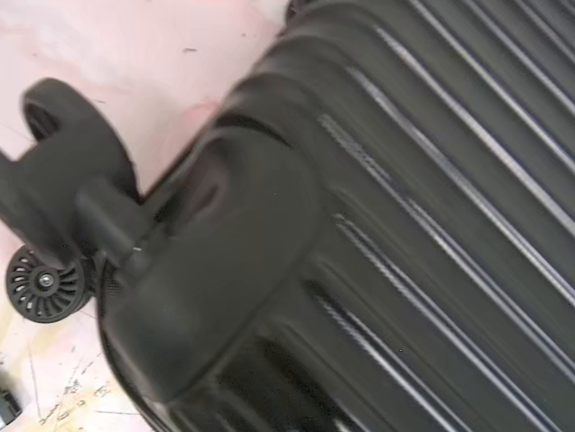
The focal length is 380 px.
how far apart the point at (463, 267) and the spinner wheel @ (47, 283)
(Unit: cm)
Close to 24.2 centimeters.
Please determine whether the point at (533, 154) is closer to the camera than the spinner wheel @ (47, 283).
yes
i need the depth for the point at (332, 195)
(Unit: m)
0.116 meters, roughly.
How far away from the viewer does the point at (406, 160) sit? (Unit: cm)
Somewhere near 12.9 centimeters.
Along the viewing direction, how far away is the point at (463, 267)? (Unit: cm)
It's about 12.7 centimeters away.
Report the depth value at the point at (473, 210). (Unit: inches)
It's roughly 5.3 inches from the lens.
